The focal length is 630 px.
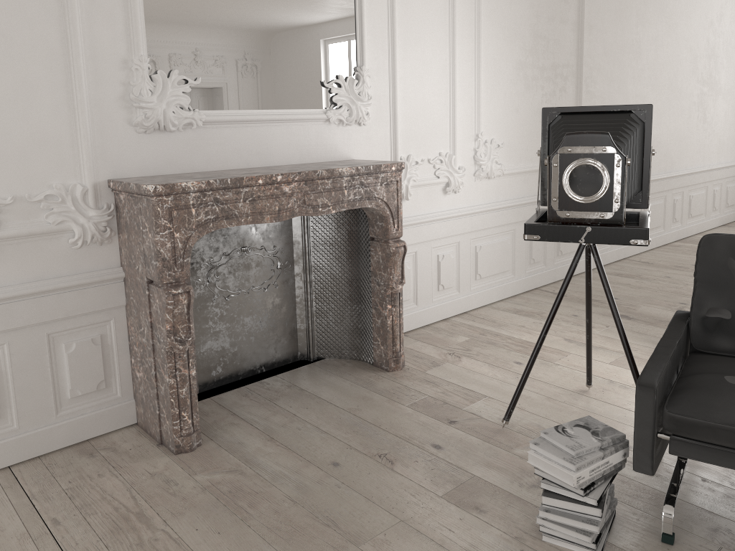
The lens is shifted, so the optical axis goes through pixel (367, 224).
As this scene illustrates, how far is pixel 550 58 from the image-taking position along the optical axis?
531cm

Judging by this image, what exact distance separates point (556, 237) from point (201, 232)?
157 centimetres

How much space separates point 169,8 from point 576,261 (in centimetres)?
231

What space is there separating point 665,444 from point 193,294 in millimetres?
2010

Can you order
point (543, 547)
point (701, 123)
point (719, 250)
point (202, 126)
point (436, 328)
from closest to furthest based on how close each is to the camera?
1. point (543, 547)
2. point (719, 250)
3. point (202, 126)
4. point (436, 328)
5. point (701, 123)

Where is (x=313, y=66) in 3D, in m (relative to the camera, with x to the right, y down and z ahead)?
(-0.32, -0.93, 3.72)

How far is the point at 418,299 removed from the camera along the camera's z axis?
14.8ft

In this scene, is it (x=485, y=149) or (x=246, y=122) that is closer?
(x=246, y=122)

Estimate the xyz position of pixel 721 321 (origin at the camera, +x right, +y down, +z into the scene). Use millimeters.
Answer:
(1462, 401, 2624)

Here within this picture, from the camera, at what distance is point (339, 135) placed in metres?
3.91

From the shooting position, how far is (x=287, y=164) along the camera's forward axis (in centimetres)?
367

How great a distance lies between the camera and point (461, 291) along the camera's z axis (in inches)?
190

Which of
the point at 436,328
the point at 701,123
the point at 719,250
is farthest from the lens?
the point at 701,123

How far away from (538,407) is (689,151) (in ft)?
17.4

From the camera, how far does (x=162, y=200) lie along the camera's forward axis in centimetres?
271

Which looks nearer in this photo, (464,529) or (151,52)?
(464,529)

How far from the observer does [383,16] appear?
4.04m

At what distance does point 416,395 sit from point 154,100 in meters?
2.04

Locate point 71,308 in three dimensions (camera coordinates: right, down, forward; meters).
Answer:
(-1.37, 0.39, 2.93)

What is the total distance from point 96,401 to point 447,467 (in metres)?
1.70

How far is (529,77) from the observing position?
5147 mm

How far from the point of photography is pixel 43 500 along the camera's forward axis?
2571 mm

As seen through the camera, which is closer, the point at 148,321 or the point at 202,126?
the point at 148,321
